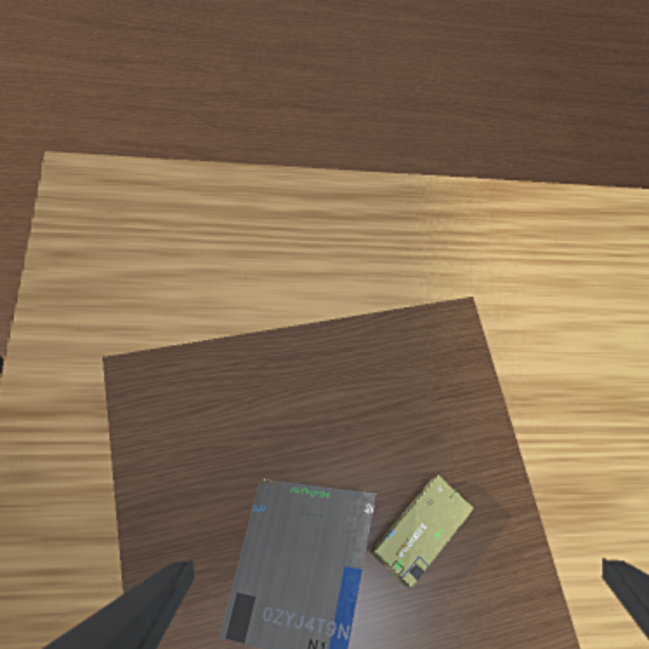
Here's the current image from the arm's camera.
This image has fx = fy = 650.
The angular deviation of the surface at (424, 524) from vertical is 90°.
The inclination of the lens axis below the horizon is 69°.
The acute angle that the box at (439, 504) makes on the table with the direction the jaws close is 48°.
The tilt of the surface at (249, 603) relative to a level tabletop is 31°.
